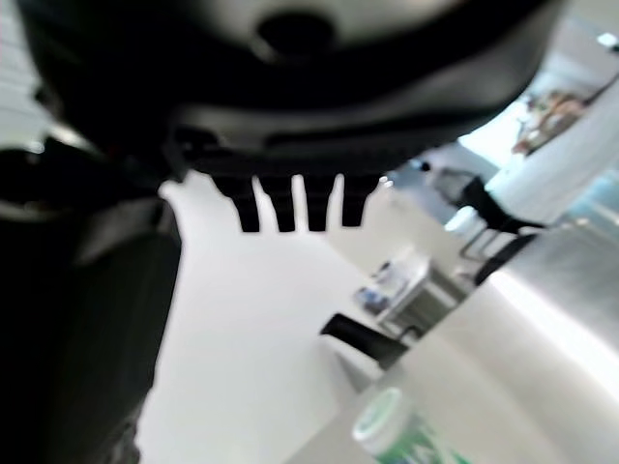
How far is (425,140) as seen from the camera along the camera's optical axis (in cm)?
6.1

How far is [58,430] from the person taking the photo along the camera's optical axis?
0.063 meters

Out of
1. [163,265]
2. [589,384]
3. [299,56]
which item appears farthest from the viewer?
[589,384]

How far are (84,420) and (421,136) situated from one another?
98 millimetres

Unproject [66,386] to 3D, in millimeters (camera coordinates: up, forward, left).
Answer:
(-30, 61, 51)

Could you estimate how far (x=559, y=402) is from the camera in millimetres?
252

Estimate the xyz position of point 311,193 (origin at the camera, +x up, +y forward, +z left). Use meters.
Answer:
(0.018, 0.110, -0.001)

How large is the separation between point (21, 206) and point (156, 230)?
0.91 inches

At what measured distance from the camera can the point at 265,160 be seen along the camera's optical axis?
0.074m

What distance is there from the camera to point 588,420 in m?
0.210

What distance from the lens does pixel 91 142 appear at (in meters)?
0.060

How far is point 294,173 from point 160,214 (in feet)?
0.117

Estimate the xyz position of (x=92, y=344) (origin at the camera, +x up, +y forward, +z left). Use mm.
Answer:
(-22, 63, 47)

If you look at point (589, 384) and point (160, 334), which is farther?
point (589, 384)

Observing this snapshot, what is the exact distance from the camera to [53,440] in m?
0.063

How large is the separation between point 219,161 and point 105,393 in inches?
2.45

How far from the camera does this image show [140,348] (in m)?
0.074

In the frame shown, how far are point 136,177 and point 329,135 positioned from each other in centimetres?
4.3

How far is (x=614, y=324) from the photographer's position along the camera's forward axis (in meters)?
0.265

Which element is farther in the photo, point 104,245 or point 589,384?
point 589,384

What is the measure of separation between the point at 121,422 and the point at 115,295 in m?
0.039

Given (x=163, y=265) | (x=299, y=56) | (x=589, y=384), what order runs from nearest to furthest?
1. (x=299, y=56)
2. (x=163, y=265)
3. (x=589, y=384)
